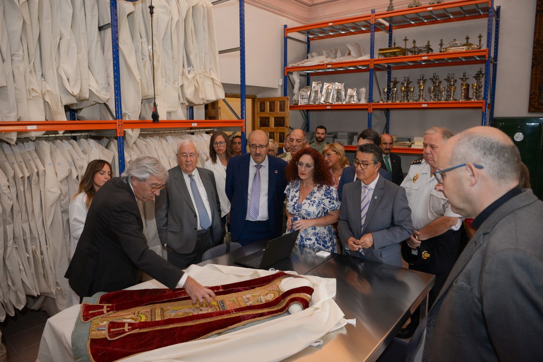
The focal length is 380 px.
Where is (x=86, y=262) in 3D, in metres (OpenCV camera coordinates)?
(-1.10, 0.48, 2.24)

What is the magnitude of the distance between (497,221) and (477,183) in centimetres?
13

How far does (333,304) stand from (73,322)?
1216mm

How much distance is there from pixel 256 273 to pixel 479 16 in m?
5.86

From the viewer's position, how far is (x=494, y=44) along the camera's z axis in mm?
5859

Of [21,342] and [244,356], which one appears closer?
[244,356]

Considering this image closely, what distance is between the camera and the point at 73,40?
3031mm

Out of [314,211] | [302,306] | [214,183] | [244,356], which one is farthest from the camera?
[214,183]

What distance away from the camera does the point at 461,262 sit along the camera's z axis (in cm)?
124

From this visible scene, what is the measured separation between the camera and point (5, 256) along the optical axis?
292cm

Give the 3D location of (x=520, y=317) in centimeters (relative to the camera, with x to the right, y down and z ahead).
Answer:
(70, 38, 106)

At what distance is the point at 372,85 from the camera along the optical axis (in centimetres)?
617

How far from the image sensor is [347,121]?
7.50m

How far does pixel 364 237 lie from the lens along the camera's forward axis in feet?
8.19

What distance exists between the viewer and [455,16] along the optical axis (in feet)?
19.6

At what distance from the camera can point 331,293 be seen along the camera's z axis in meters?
1.97

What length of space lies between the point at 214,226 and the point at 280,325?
1.91m

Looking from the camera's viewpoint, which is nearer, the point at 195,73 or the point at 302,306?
the point at 302,306

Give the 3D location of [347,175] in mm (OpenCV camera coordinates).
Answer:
(704, -49, 3504)

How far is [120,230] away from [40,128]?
1341 millimetres

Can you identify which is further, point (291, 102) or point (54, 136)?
point (291, 102)

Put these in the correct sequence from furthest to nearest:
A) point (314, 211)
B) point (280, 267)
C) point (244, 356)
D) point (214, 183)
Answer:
point (214, 183)
point (314, 211)
point (280, 267)
point (244, 356)

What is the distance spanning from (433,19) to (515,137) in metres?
2.34
